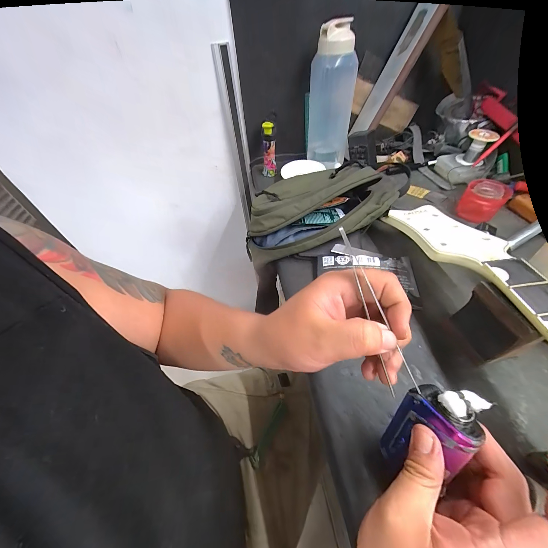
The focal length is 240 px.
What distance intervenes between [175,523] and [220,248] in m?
0.71

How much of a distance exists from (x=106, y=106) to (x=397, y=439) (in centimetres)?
77.2

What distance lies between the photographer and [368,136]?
52.2 centimetres

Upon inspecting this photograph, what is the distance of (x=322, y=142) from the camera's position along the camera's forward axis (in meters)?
0.58

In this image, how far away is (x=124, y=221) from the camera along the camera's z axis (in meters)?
0.73

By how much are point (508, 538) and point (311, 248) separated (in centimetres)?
33.2

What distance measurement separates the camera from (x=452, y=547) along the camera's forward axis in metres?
0.14

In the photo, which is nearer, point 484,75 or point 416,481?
point 416,481

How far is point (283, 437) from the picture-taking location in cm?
41.7

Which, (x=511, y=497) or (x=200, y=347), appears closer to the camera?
(x=511, y=497)

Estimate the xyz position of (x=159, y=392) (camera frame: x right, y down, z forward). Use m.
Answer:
(-0.118, 0.121, 0.245)

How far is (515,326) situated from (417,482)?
0.581ft

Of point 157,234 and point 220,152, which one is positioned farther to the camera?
point 157,234

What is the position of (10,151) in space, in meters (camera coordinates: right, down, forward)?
(-0.632, -0.292, 0.571)

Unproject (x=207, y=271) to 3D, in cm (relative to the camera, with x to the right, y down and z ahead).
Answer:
(-24.7, -0.8, 88.4)

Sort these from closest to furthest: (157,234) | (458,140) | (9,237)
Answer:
(9,237) < (458,140) < (157,234)

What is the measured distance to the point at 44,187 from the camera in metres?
0.64

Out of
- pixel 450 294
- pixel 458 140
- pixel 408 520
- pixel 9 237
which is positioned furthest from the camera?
pixel 458 140

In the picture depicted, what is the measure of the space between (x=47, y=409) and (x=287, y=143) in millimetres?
728

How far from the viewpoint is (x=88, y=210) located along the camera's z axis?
0.70m

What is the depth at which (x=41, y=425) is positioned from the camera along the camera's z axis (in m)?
0.15

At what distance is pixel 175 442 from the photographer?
0.24 m

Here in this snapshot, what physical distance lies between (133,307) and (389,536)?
0.30m
